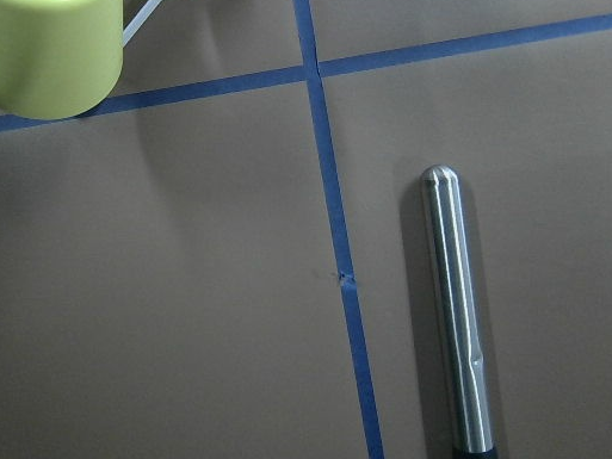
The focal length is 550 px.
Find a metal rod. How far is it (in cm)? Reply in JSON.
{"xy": [467, 380], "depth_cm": 33.3}
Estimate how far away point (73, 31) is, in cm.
20.8
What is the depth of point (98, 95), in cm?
26.1
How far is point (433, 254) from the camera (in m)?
0.340
